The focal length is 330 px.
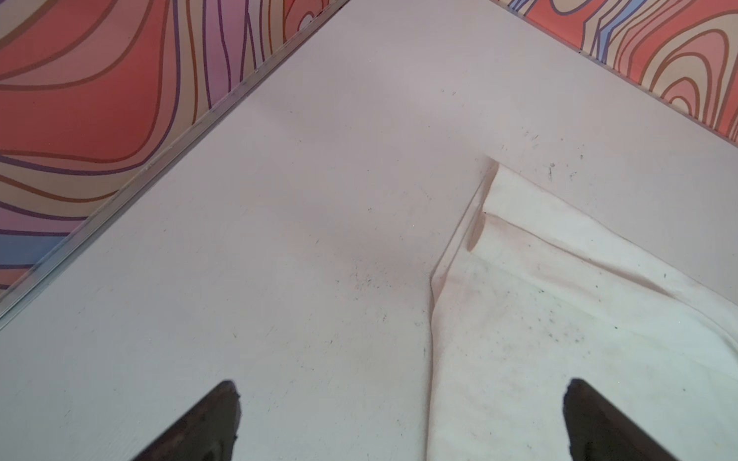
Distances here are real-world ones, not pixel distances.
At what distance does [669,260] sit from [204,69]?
1.703 feet

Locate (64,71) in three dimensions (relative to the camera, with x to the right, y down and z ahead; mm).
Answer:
(-214, -106, 253)

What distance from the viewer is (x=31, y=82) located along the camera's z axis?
241 mm

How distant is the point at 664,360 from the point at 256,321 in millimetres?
358

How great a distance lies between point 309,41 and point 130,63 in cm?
17.3

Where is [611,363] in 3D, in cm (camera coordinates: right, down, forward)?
(21.5, 11.0, 28.0)

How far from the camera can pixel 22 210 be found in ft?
0.922

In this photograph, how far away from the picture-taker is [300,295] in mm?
279

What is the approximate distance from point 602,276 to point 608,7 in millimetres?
348

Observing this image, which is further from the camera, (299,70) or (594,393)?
(299,70)

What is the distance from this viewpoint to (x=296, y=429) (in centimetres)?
24.8

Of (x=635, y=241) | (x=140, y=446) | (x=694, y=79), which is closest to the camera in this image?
(x=140, y=446)

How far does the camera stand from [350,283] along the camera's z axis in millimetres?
287

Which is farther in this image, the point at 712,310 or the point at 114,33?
the point at 712,310

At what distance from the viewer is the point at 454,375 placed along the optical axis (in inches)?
10.50

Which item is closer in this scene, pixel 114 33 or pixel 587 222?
pixel 114 33

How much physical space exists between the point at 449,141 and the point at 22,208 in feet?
1.192

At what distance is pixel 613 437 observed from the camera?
0.071 metres

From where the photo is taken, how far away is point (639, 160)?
0.370 meters

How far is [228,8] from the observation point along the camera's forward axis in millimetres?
334

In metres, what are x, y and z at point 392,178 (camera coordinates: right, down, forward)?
(0.025, -0.049, 0.326)

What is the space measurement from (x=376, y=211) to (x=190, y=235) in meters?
0.155

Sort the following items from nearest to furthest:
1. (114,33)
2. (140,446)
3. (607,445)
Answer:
(607,445)
(140,446)
(114,33)
